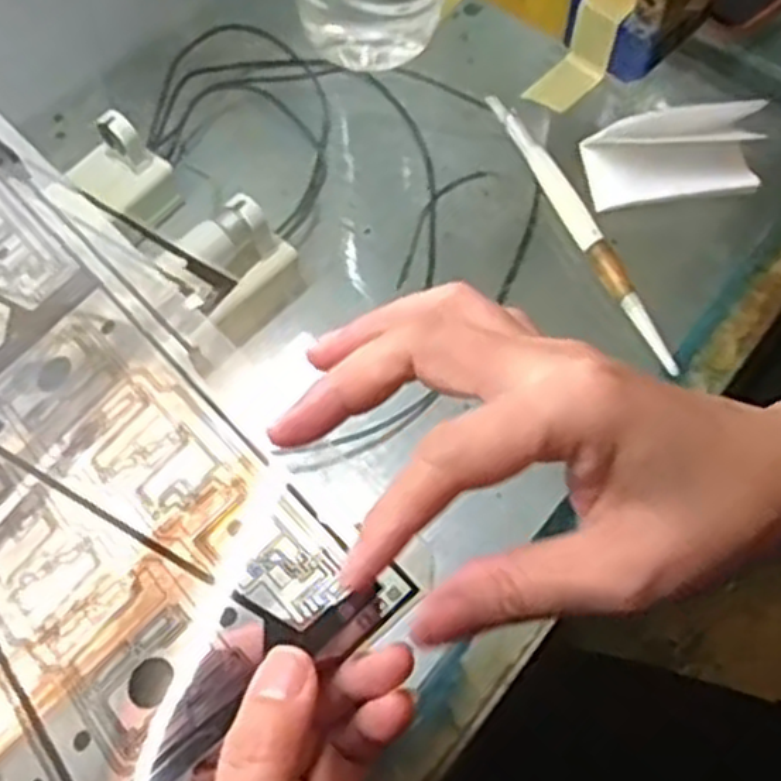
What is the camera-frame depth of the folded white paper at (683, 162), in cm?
40.1
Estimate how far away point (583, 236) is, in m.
0.39
